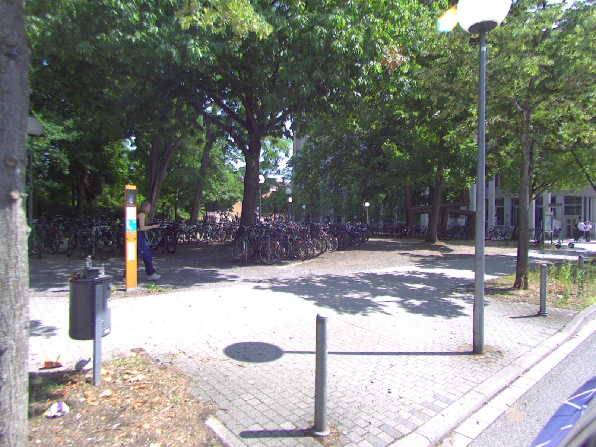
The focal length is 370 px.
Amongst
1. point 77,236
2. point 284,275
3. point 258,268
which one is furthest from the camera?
point 77,236

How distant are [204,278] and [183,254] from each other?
4.81 meters

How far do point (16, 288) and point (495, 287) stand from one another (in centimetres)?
903

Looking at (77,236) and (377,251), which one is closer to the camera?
(77,236)

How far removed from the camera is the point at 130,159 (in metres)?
42.7

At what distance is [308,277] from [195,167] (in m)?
28.9

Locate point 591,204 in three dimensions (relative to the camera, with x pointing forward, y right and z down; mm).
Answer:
(42201, 32121, -2043)

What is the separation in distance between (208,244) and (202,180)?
506 inches

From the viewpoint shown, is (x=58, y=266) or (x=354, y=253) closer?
(x=58, y=266)

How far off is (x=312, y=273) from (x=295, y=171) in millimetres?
29067

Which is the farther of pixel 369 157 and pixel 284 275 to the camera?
pixel 369 157

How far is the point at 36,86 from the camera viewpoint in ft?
6.66

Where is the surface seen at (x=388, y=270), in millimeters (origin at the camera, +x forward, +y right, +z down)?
(9997, 2403, 1212)

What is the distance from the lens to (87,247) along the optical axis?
34.5 feet

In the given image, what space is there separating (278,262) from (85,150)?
1465cm

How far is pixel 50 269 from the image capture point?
8.32 m

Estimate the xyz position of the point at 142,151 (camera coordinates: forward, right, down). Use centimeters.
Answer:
(2380, -1022, -459)

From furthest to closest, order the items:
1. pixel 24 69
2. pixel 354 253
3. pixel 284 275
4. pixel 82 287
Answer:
pixel 354 253
pixel 284 275
pixel 82 287
pixel 24 69

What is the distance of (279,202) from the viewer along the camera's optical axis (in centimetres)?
6992

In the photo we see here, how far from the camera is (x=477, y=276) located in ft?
31.7

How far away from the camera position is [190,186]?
117 ft

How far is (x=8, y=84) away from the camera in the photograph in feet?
6.29

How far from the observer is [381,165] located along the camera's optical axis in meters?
32.6
